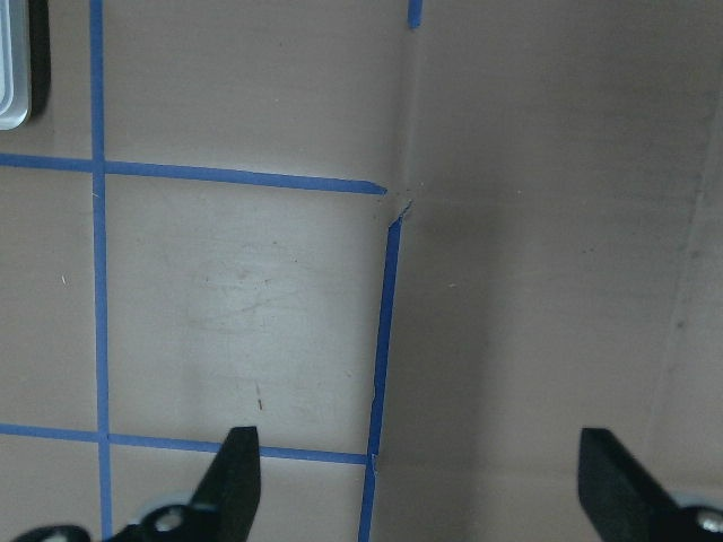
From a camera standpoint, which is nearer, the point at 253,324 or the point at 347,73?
the point at 347,73

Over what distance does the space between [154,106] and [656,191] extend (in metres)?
0.399

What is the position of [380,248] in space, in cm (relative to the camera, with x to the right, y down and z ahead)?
(1.3, -2.0, 42.3)

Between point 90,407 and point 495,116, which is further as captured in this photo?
point 90,407

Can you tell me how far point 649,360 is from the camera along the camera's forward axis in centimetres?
44.0

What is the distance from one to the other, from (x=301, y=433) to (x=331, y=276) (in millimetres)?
141

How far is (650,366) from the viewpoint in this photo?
0.440 meters

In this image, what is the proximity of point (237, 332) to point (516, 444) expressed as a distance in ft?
0.845

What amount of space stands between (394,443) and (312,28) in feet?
1.124

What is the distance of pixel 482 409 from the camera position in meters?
0.448

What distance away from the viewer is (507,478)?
0.459 m

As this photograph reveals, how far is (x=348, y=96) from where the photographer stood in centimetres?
40.2

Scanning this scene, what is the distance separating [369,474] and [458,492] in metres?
0.079

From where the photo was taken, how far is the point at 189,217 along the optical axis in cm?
41.9

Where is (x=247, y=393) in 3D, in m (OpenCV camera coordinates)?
(-0.099, 0.102, 0.446)

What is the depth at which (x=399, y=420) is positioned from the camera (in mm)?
450

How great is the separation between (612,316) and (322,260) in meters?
0.244

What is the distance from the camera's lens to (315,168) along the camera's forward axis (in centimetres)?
41.2

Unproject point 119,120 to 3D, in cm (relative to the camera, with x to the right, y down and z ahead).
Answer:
(-19.0, -11.9, 40.6)

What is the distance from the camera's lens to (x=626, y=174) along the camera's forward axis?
412 mm
